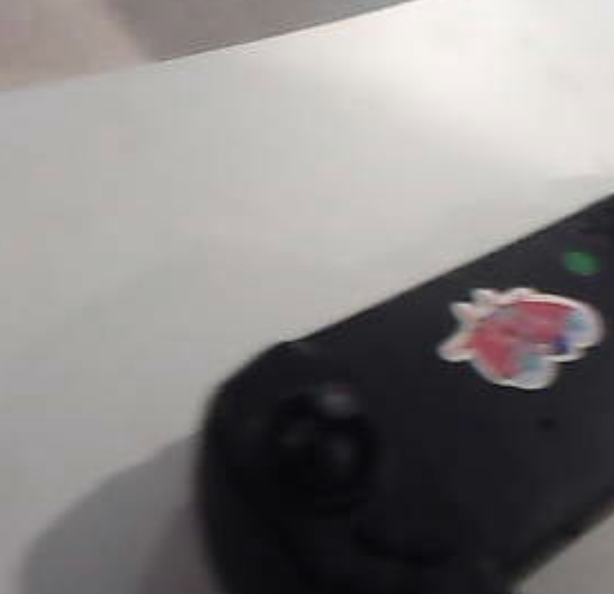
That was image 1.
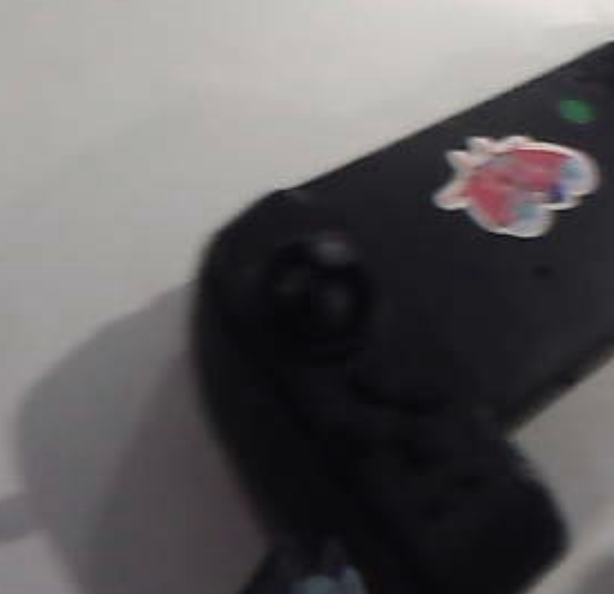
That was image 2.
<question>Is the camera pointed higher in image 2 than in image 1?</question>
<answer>no</answer>
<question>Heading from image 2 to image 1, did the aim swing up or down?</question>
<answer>up</answer>
